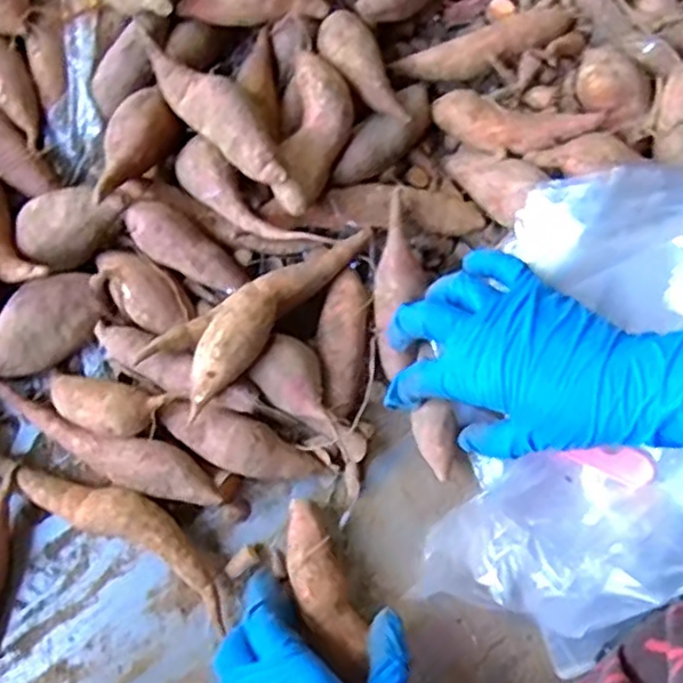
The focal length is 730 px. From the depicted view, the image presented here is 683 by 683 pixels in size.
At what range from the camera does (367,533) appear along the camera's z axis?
441 mm

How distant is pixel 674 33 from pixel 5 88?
17.08 inches

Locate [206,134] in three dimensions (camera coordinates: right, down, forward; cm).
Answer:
(-8.4, -12.9, 45.2)

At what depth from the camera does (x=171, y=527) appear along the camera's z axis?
0.418m

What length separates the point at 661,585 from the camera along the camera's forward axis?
0.399 m

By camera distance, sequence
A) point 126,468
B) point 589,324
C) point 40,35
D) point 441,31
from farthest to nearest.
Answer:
1. point 441,31
2. point 40,35
3. point 126,468
4. point 589,324

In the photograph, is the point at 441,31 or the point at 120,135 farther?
the point at 441,31

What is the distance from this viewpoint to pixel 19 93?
46.3 cm

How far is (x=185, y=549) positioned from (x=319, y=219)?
211 mm

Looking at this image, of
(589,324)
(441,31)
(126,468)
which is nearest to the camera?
(589,324)

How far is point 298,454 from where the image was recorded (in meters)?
0.430

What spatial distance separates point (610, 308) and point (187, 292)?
25.8 centimetres

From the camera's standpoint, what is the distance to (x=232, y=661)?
380 millimetres

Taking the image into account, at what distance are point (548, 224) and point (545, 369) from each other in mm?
108

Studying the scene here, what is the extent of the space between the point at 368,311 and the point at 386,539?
139 mm

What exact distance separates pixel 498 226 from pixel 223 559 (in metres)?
0.270

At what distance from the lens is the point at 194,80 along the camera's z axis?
447 millimetres

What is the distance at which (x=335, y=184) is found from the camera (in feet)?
1.486

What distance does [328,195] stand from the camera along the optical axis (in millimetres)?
451

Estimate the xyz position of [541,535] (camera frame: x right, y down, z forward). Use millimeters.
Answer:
(114, 110, 413)

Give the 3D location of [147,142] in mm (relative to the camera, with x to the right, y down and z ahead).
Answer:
(-120, -123, 449)

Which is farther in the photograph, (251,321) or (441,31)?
(441,31)

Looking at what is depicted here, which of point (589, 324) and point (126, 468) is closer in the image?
point (589, 324)
